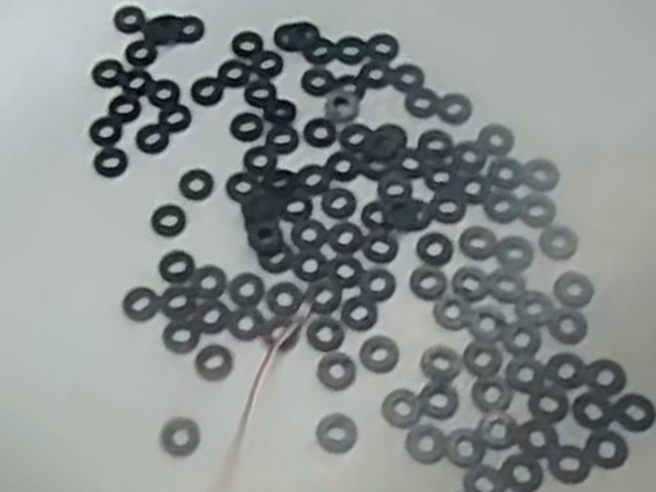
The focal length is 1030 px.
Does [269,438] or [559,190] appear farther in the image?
[559,190]

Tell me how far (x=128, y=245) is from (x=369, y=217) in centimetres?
7.2

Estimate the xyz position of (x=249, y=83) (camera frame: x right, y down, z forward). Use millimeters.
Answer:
(-25, -52, 328)

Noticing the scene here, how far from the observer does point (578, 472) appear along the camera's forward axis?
26.8cm

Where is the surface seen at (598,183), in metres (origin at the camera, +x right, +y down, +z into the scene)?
(0.080, -0.018, 0.306)

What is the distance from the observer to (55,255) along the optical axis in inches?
11.75

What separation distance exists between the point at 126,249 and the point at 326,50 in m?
0.092

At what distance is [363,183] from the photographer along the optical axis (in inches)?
12.20

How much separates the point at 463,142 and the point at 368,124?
3.0cm

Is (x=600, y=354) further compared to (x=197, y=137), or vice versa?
(x=197, y=137)

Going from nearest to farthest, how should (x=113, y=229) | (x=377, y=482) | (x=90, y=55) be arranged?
1. (x=377, y=482)
2. (x=113, y=229)
3. (x=90, y=55)

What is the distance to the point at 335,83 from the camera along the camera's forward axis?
32.7cm

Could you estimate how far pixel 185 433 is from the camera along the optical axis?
0.275 m

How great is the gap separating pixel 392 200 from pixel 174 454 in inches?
3.85

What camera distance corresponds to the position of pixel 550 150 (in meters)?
0.312

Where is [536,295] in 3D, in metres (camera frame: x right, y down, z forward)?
(0.059, 0.014, 0.293)

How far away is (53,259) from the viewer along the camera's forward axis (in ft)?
0.976

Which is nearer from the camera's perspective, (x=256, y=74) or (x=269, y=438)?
(x=269, y=438)

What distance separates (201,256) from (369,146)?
62mm

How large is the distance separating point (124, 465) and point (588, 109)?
171 millimetres

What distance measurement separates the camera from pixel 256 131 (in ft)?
1.045

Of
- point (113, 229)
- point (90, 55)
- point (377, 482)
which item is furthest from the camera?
point (90, 55)

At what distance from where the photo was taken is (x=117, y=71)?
329 mm
